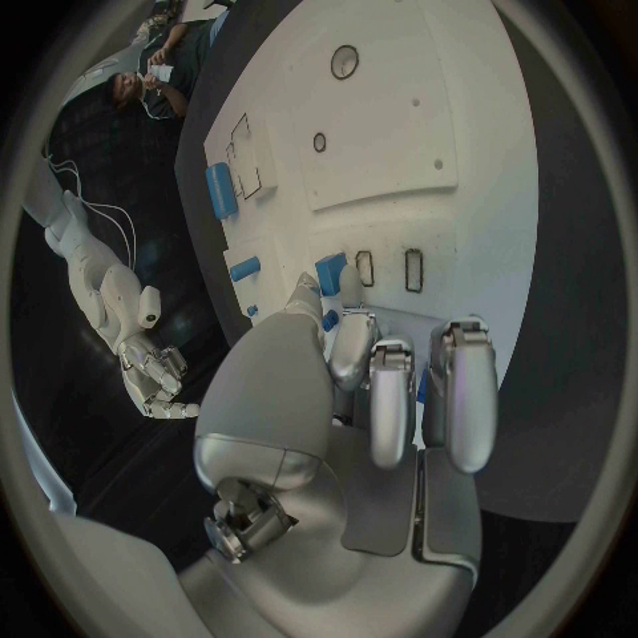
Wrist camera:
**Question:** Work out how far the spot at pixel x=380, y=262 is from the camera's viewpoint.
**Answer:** Approximately 121 millimetres.

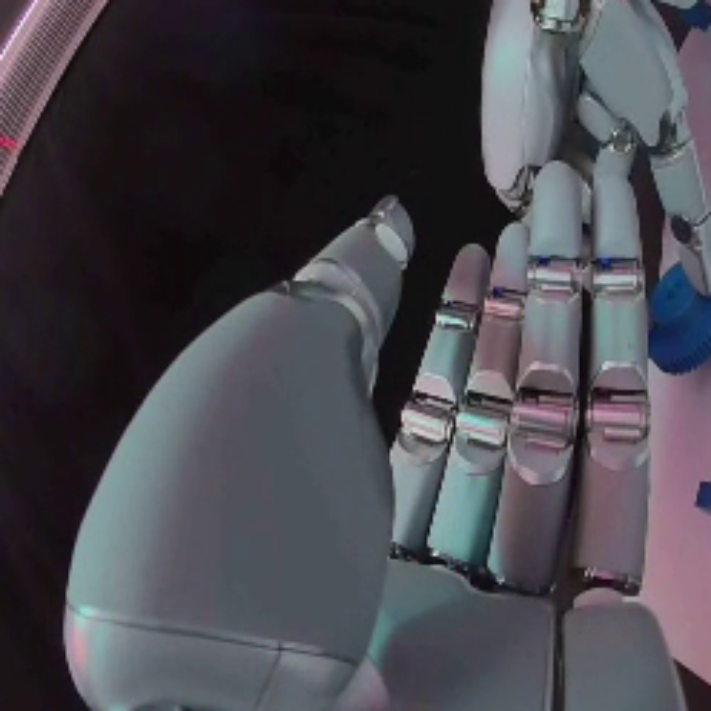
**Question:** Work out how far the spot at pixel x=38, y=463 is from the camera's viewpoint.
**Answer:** Approximately 656 millimetres.

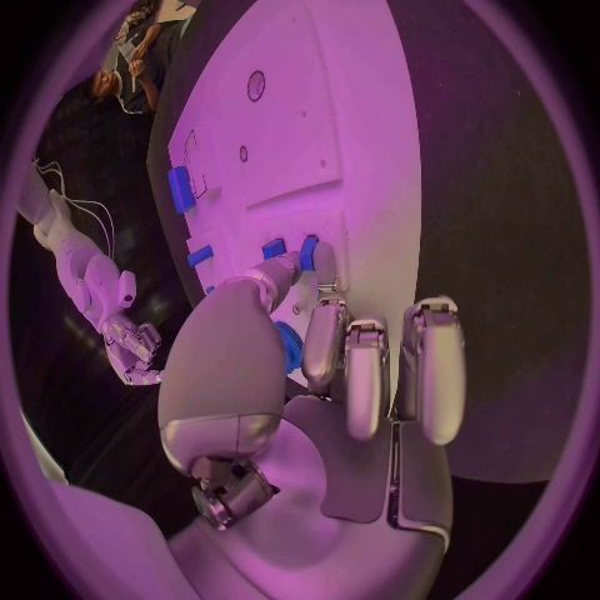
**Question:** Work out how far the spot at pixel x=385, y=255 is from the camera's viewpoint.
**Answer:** Approximately 107 millimetres.

